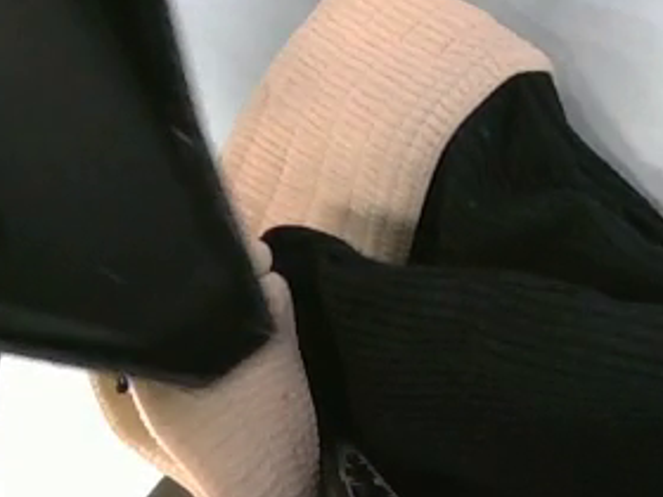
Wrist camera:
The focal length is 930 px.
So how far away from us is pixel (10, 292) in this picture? Looks like 3.4 in.
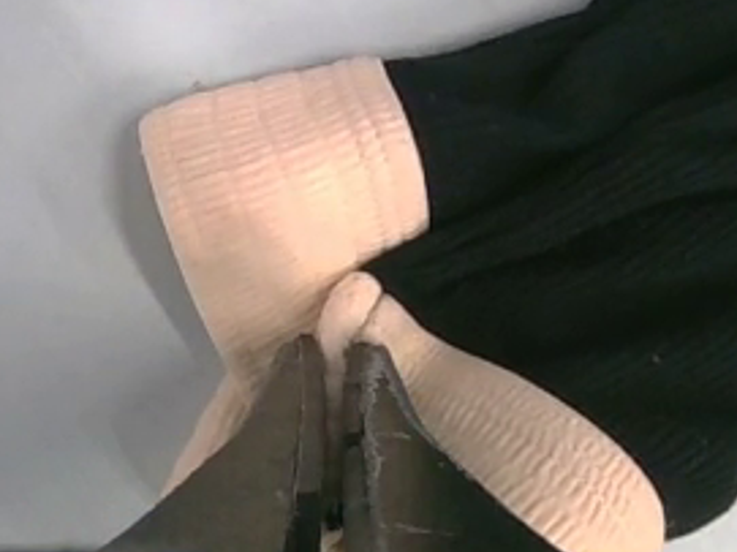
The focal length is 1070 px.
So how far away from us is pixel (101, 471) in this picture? Looks like 6.0 in.
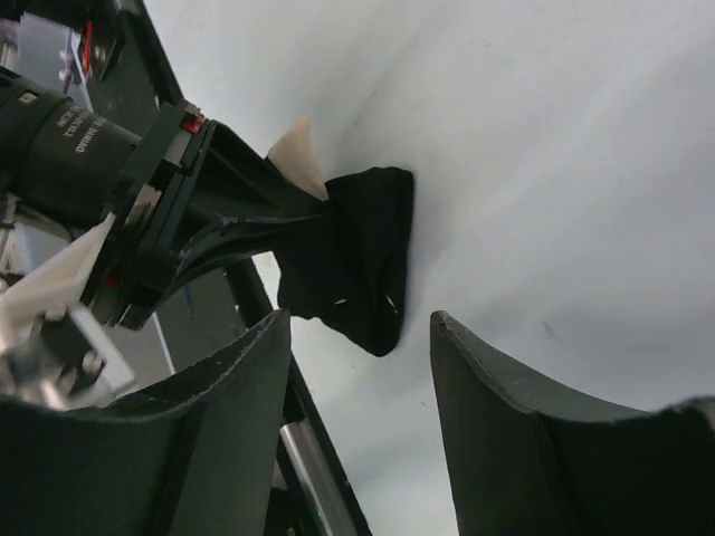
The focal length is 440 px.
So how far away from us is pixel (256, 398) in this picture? Looks like 4.0 in.
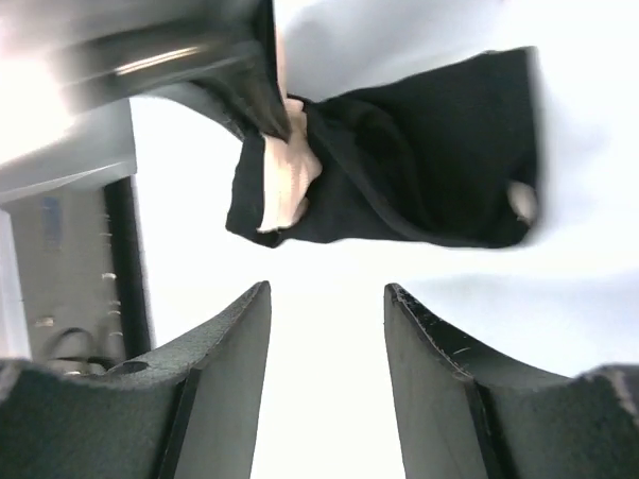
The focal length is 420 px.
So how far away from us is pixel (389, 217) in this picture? Looks like 7.9 in.
